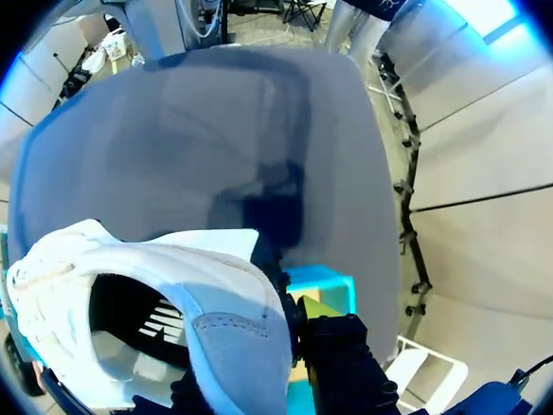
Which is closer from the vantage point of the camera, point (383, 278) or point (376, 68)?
point (383, 278)

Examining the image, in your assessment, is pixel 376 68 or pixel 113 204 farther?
pixel 376 68

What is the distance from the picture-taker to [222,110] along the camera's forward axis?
428mm

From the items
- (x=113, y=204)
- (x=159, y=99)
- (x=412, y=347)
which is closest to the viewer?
(x=113, y=204)

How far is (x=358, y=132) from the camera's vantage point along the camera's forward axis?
0.476 meters

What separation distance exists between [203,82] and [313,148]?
1.125 feet

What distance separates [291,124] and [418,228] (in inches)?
50.18

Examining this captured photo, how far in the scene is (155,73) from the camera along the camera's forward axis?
0.417m

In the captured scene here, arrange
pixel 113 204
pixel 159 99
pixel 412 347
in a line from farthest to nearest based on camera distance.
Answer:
pixel 412 347 → pixel 159 99 → pixel 113 204

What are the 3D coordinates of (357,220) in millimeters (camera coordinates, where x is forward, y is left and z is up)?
(437, -187, -28)

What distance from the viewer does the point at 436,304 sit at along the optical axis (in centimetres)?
109.1

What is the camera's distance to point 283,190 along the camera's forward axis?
16.56 inches

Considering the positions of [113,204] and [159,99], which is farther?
[159,99]

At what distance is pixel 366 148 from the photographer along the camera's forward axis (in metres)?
0.472

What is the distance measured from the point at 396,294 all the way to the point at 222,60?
32.05 inches

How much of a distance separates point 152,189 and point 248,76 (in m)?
0.374

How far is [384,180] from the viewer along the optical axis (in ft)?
1.532

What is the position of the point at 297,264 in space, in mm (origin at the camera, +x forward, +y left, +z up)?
(402, -44, -119)

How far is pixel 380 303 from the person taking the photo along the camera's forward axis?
0.418m

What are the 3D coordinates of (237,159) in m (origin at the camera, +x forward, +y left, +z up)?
(0.416, 0.084, 0.103)

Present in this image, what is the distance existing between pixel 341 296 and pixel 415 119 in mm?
1920

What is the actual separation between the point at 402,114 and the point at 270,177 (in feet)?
5.880

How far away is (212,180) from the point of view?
1.321 ft
